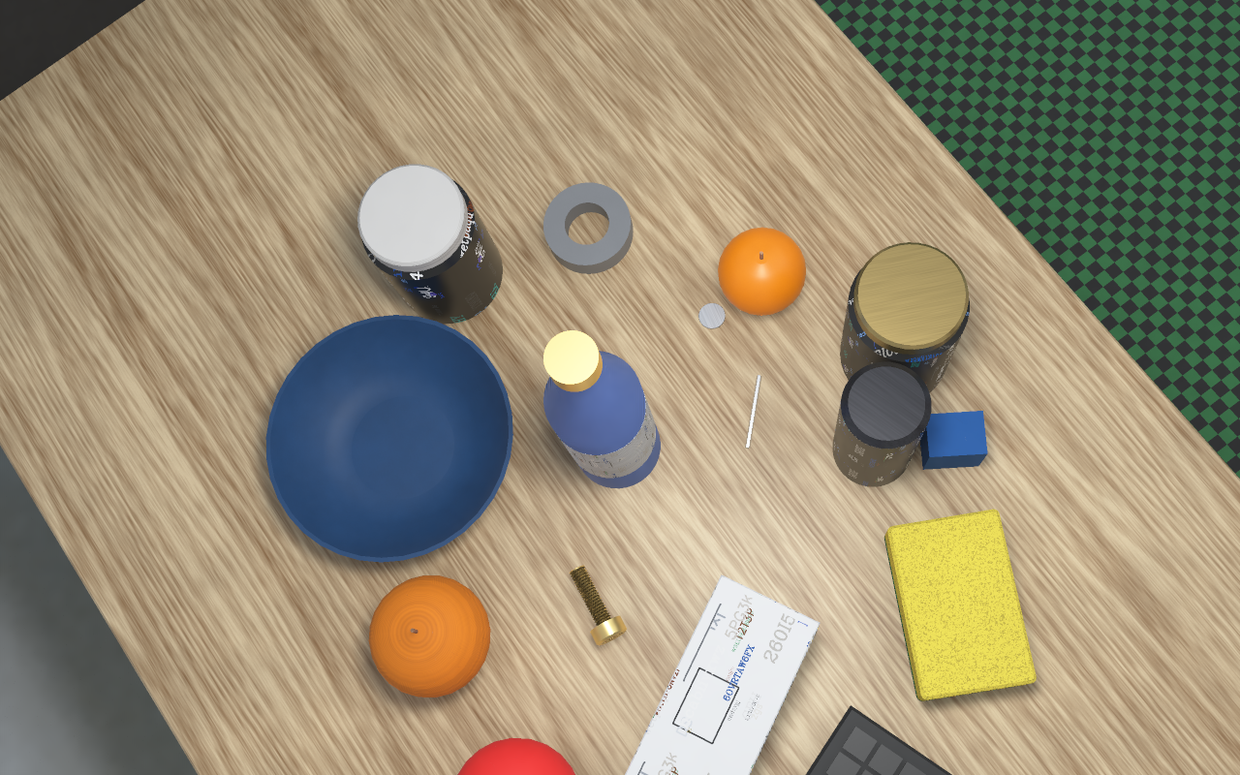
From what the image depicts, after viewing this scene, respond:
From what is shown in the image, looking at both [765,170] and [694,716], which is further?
[765,170]

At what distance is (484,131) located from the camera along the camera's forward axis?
41.14 inches

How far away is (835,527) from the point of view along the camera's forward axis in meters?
0.94

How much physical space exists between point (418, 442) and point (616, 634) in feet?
0.65

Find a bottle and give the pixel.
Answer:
[599, 411]

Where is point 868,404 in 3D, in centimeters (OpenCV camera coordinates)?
(14.7, 1.0, 82.7)

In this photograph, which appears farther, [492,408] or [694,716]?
[492,408]

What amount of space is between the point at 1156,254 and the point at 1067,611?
0.81 metres

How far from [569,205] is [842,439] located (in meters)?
0.27

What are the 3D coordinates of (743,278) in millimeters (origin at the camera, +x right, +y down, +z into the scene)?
(83, -73, 941)

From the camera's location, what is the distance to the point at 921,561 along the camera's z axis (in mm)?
900

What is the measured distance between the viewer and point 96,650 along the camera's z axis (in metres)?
1.38

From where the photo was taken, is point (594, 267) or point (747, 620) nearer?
point (747, 620)

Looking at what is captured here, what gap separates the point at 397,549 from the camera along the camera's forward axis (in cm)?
94.1

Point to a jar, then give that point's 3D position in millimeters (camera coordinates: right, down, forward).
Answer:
[906, 312], at (171, -45, 836)

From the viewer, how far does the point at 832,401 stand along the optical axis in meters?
0.97

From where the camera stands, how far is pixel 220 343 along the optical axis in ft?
3.37

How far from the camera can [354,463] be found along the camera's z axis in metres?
0.99

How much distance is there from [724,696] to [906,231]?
0.36 meters
